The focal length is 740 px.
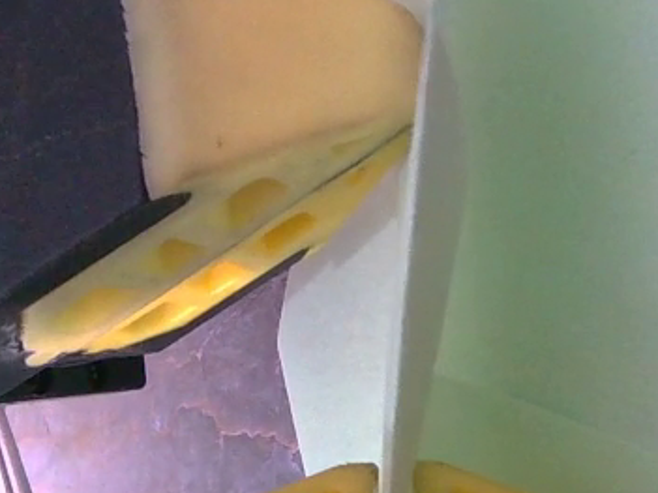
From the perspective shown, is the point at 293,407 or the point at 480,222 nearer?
the point at 480,222

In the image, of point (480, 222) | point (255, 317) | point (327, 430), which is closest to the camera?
point (480, 222)

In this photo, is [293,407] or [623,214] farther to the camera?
[293,407]

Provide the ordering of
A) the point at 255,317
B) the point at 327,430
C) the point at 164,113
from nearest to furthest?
the point at 164,113
the point at 327,430
the point at 255,317

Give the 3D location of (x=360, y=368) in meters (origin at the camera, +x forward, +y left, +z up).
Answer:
(0.132, -0.006, -0.022)

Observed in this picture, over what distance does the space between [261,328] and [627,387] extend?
0.11 metres

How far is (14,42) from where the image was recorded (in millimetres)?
87

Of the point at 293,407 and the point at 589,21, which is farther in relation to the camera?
the point at 293,407

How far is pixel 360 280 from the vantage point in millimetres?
134

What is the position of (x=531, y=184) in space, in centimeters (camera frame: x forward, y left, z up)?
(10.2, -2.9, 0.9)

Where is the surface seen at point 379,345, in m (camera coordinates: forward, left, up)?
(0.127, -0.009, -0.017)

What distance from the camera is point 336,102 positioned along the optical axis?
0.289 feet

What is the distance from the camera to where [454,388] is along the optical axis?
11.0cm

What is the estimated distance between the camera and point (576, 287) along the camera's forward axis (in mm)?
92

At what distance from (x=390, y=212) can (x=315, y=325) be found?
0.109 feet

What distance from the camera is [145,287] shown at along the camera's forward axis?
9.9cm

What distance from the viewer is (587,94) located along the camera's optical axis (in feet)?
0.31

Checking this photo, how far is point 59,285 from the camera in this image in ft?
0.28

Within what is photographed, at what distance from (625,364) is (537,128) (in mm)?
36

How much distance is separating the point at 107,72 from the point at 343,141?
28 mm

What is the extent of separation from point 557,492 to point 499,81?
0.197ft

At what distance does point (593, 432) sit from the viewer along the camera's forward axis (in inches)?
3.43

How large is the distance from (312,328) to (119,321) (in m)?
0.05
